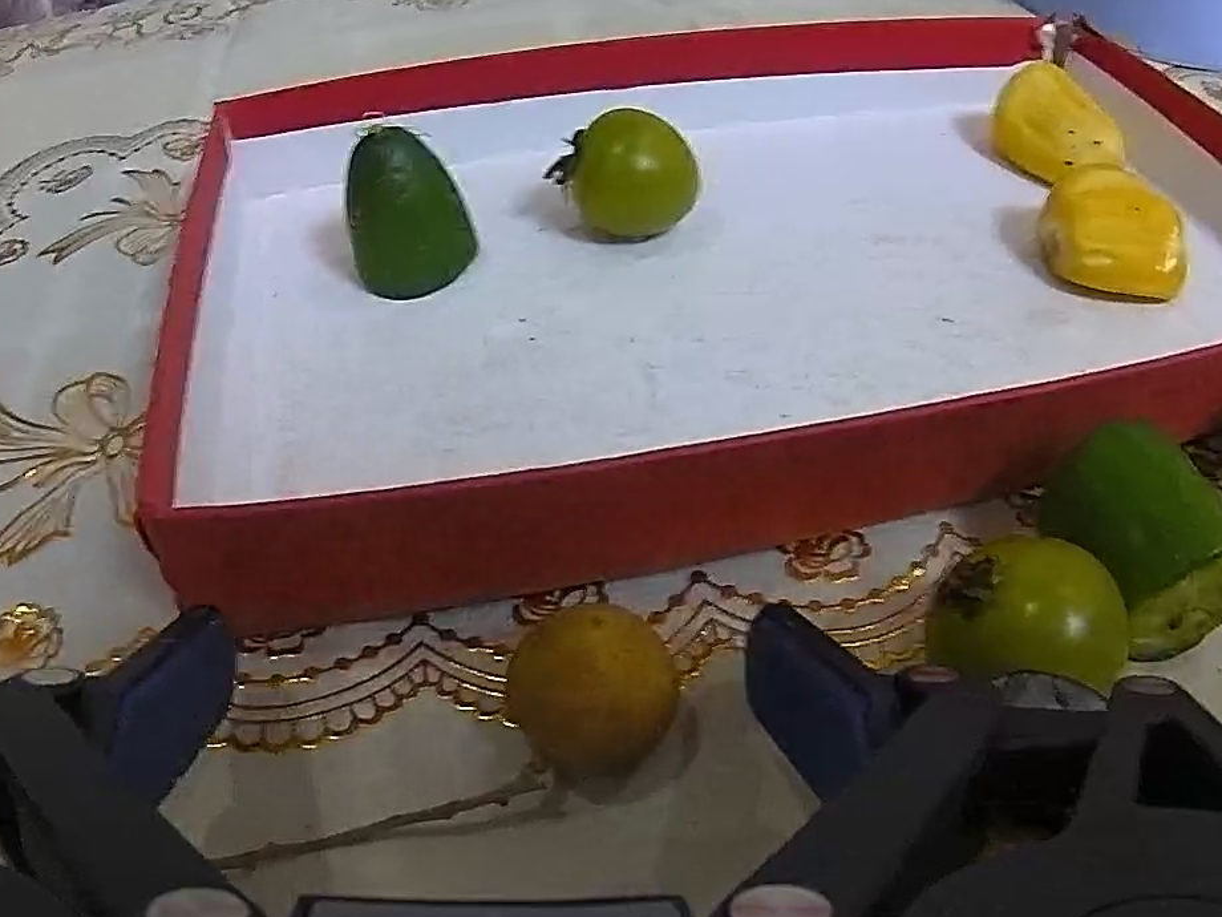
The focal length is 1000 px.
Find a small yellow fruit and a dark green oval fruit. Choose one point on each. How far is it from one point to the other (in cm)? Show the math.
Small yellow fruit: at (591, 677), depth ≈ 14.3 cm
Dark green oval fruit: at (415, 239), depth ≈ 25.0 cm
Offset across the image ≈ 8.7 cm
Depth offset = 25.0 - 14.3 = 10.7 cm
Straight-line distance = √(offset across the image² + depth offset²) = √(8.7² + 10.7²) = 13.8 cm
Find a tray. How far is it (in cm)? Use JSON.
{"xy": [849, 342], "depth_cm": 23.2}
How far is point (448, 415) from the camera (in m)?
0.221
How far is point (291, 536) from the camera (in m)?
0.159
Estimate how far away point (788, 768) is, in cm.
15.0
